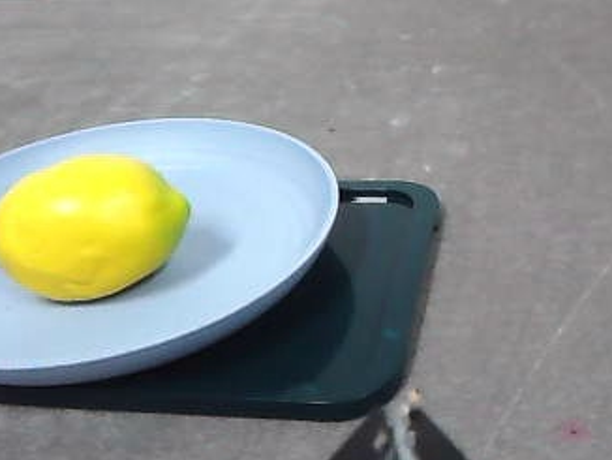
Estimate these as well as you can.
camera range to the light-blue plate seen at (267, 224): 15.4 inches
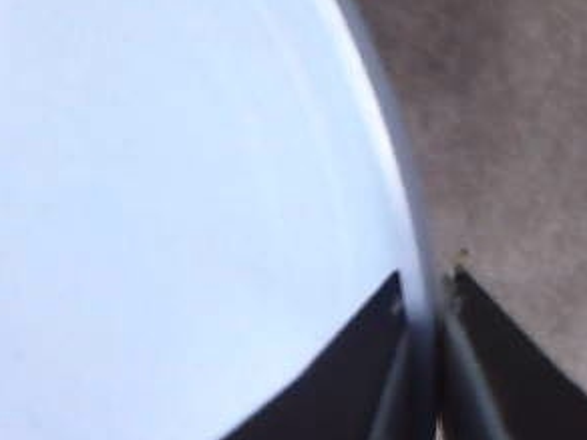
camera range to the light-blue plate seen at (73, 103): 7.0 inches
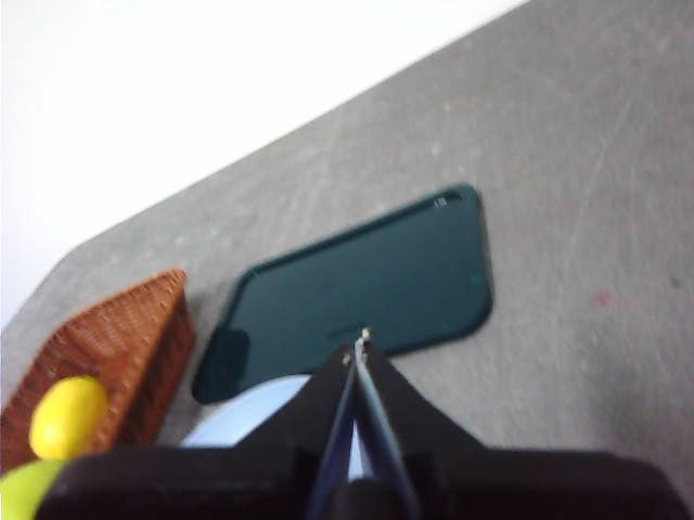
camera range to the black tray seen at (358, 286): 15.6 inches
